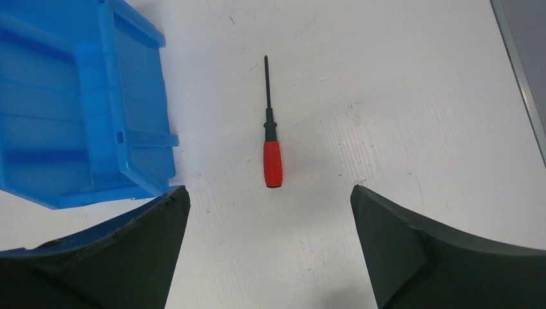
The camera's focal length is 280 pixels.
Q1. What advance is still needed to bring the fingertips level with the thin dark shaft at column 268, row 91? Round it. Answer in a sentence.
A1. Along the gripper's pointing direction, the thin dark shaft at column 268, row 91 lies ahead of the fingertips by 21 cm.

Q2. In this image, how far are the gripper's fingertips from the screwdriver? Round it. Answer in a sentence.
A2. The screwdriver sits 19 cm from the gripper's fingertips.

